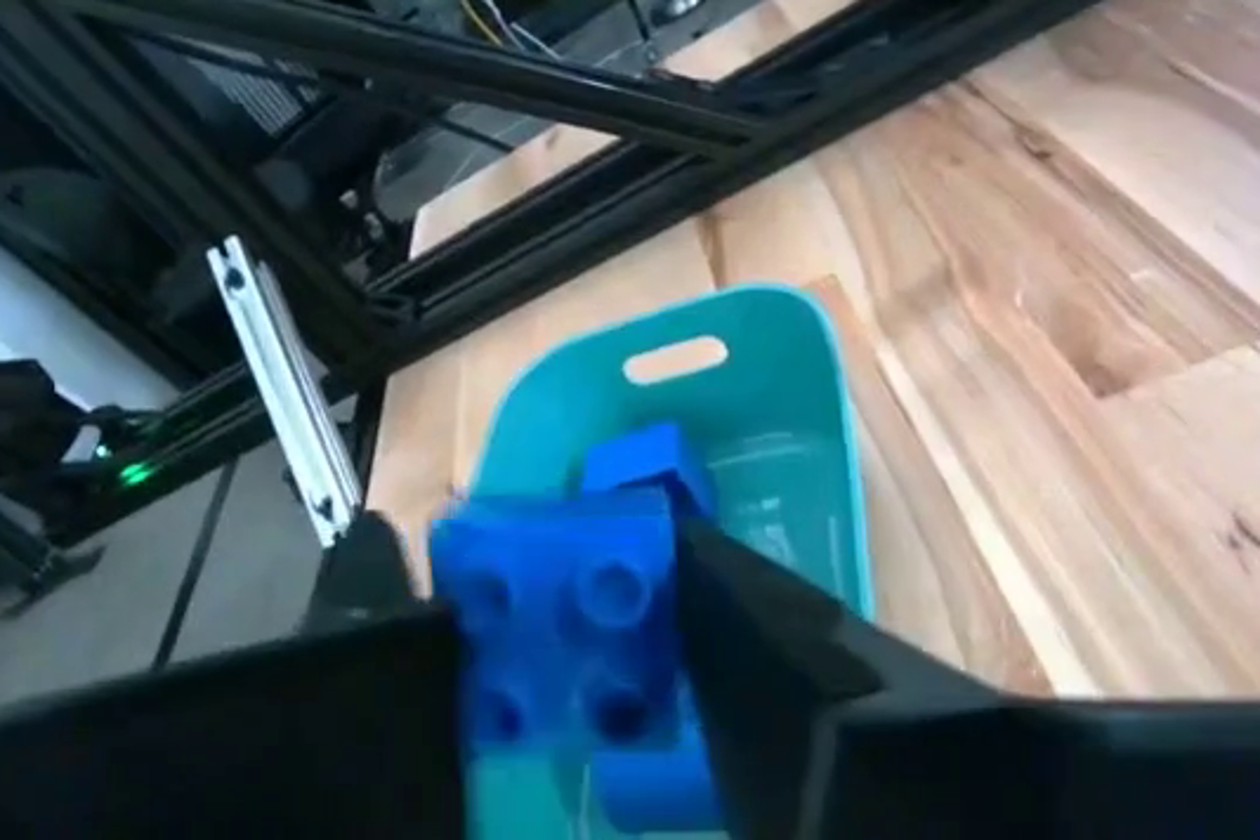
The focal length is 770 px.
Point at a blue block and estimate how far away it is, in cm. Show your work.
Location: (553, 567)
Edges: (549, 500), (566, 745)
Apparent span = √((566 - 549)² + (745 - 500)²) = 246 px
Actual span ≈ 3.1 cm
Depth = focal length × actual span / apparent span = 770 × 3.1 / 246 = 9.7 cm
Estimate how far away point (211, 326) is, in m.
1.79
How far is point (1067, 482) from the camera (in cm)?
19.6
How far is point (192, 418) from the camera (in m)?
0.50
